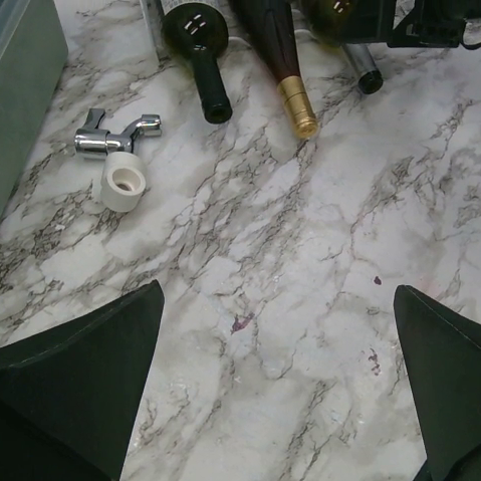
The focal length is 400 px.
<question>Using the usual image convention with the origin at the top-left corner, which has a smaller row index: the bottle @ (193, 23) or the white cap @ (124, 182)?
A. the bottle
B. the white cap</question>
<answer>A.</answer>
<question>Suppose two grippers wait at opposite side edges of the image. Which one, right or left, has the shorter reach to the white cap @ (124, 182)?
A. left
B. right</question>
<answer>A.</answer>
